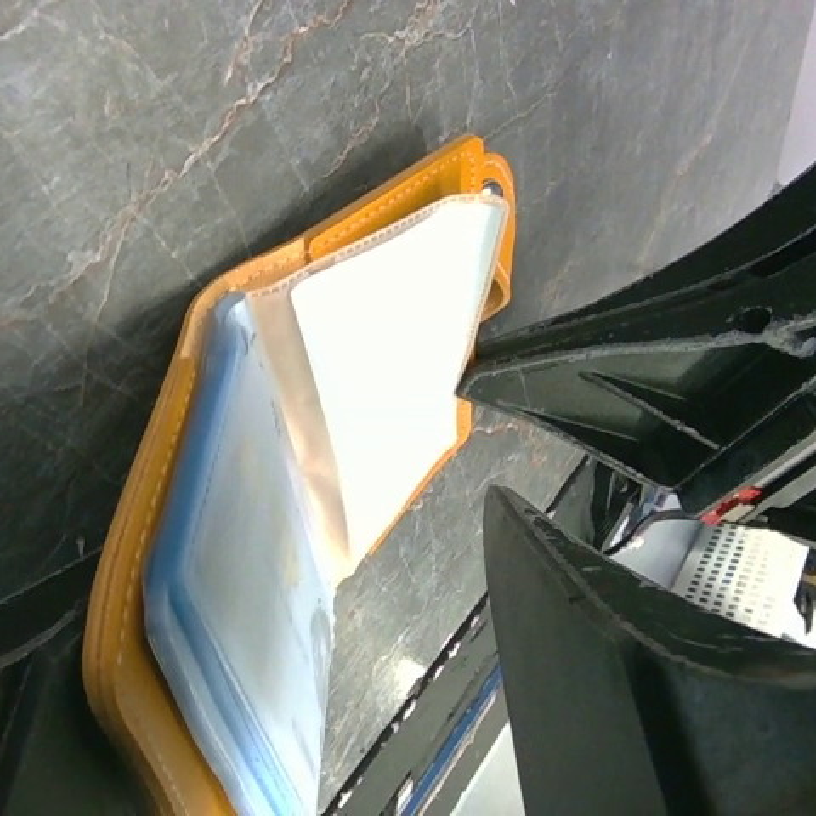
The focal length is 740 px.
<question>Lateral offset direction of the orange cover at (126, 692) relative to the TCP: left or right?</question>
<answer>left</answer>
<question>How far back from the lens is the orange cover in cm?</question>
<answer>8</answer>
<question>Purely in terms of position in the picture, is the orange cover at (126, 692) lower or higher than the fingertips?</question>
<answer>lower</answer>
